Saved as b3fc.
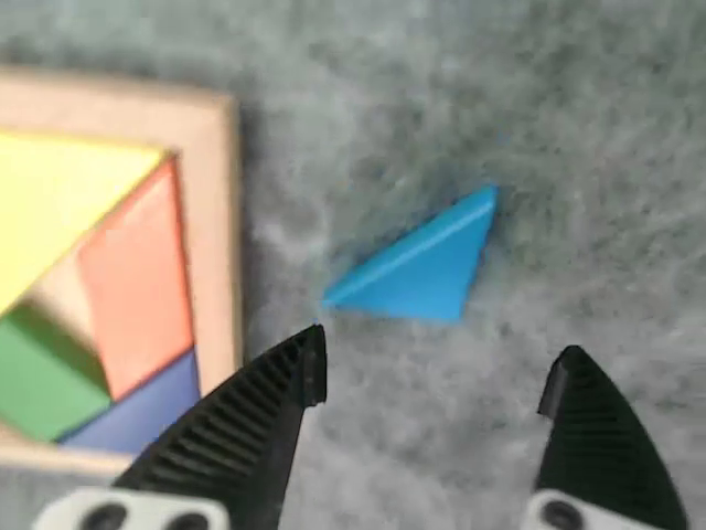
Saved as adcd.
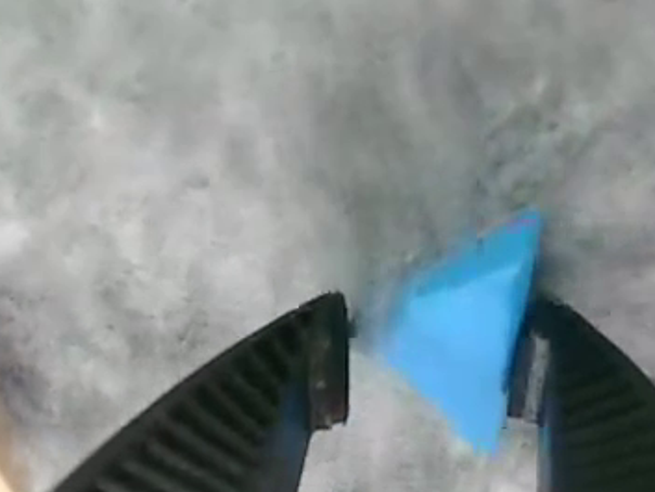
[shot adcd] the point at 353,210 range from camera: 115 mm
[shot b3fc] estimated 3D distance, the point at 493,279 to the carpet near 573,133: 40 mm
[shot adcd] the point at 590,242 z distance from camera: 113 mm
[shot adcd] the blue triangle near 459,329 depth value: 117 mm
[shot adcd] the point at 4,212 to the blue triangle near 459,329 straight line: 66 mm
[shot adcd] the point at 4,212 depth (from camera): 123 mm
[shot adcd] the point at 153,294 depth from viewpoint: 131 mm
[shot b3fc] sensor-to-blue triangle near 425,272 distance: 117 mm
